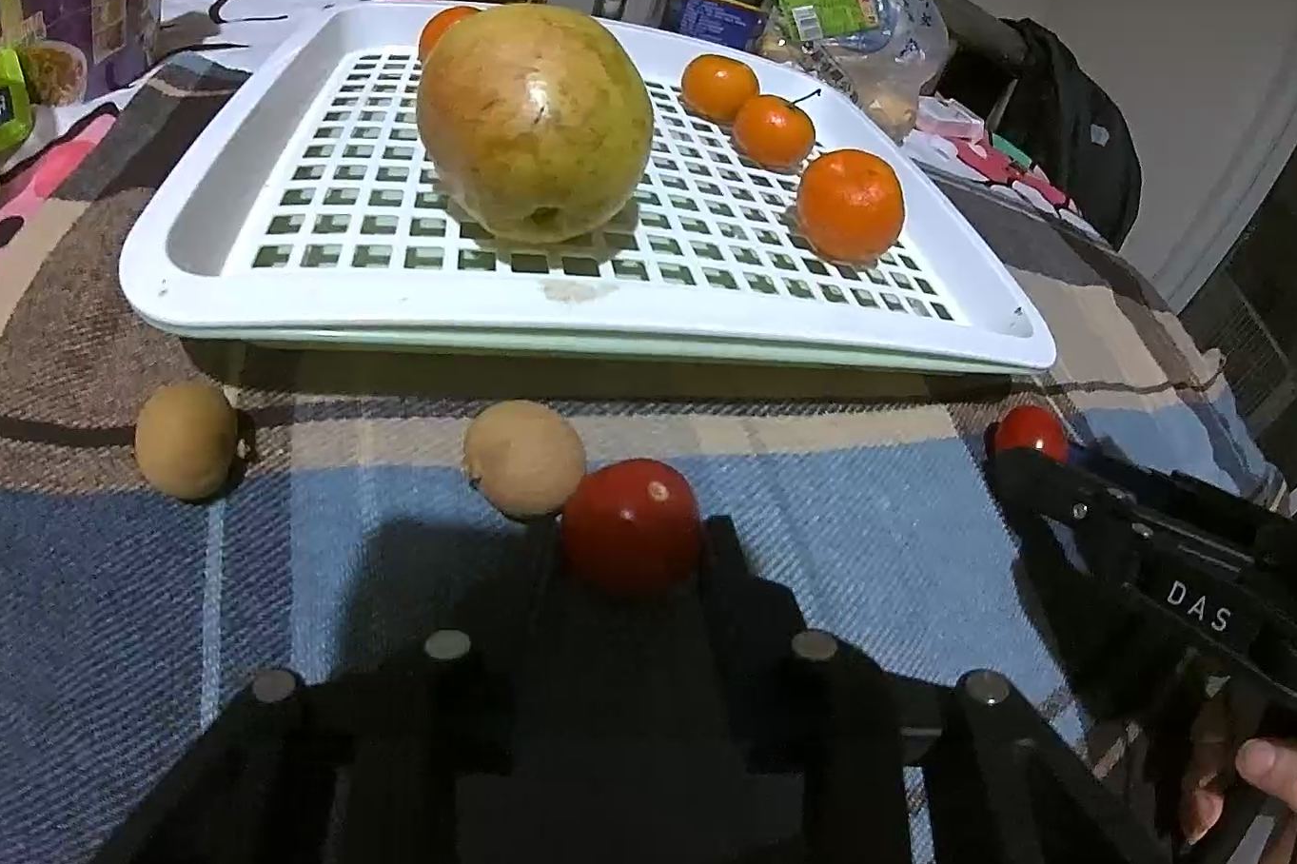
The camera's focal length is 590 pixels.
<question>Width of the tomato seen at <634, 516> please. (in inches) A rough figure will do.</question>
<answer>That'd be about 1in.</answer>
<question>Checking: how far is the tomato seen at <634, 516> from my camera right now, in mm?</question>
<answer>Close to 111mm.</answer>
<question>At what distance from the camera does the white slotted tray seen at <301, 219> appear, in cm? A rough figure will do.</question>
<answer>Its depth is about 16cm.</answer>
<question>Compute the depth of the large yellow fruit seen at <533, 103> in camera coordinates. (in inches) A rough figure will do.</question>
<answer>5in from the camera.</answer>
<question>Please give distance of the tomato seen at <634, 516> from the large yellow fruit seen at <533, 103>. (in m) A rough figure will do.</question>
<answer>approx 0.10m</answer>
